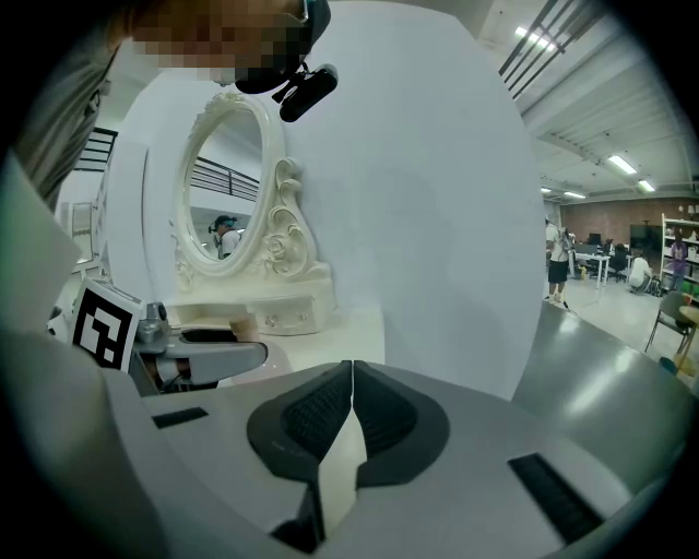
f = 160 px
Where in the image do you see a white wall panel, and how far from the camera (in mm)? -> column 437, row 218, 367 mm
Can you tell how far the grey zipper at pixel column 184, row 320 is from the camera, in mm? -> Not in frame.
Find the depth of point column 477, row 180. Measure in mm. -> 327
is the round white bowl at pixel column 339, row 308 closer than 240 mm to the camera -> Not visible.
